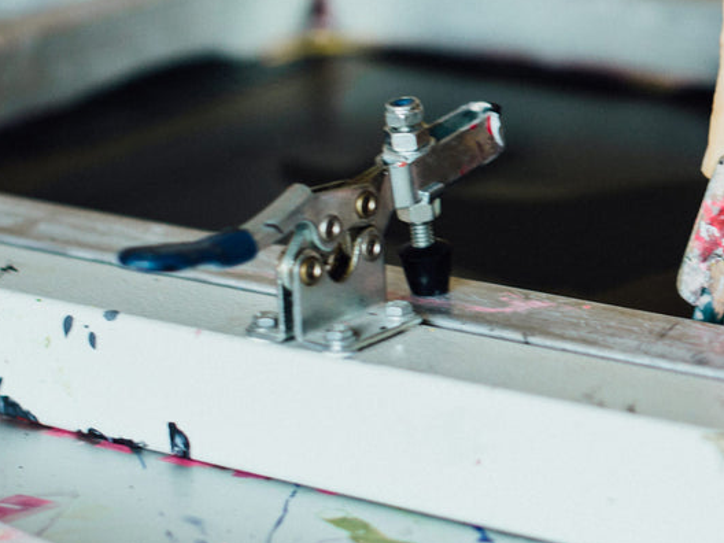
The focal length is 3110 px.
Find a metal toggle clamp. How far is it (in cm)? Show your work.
Position in the image: (350, 232)
Endpoints: (139, 269), (498, 139)
Size in the image = sqrt((498 - 139)^2 + (269 - 139)^2) = 382 px
Real size ≈ 11.1 cm
Distance from the camera = focal length * real size / size in the image = 3110 * 11.1 / 382 = 90.4 cm
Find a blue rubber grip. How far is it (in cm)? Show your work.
Position in the image: (194, 252)
Endpoints: (118, 261), (258, 244)
Size in the image = sqrt((258 - 118)^2 + (261 - 244)^2) = 141 px
Real size ≈ 3.9 cm
Distance from the camera = focal length * real size / size in the image = 3110 * 3.9 / 141 = 86.0 cm
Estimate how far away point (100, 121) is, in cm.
124.6
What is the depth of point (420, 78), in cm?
130.5
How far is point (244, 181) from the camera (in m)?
1.164
